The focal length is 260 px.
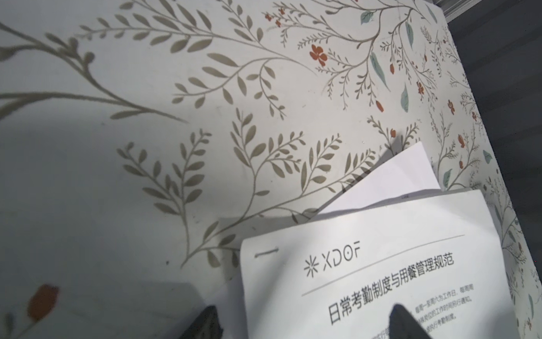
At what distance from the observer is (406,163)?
0.198 metres

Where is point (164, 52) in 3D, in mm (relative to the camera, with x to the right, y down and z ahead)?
(-45, -47, 119)

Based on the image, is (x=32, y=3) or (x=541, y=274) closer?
(x=32, y=3)

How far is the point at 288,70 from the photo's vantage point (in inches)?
6.16

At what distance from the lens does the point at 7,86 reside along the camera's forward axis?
0.090 metres

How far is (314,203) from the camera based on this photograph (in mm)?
141

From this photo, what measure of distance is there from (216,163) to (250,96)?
39 millimetres

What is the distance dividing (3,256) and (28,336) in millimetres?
21

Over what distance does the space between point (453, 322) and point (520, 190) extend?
35.1 centimetres

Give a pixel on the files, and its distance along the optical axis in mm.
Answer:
[373,292], 146 mm

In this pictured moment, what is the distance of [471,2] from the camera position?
1.255 feet

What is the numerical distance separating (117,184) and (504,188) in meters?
0.444

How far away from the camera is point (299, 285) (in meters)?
0.124

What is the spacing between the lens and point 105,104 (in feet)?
0.336

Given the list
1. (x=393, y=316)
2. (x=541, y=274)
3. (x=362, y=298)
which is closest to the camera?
(x=393, y=316)

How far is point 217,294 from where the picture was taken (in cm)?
10.5

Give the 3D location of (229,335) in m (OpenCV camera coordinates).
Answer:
(-0.015, 0.060, 0.104)

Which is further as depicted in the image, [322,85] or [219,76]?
[322,85]
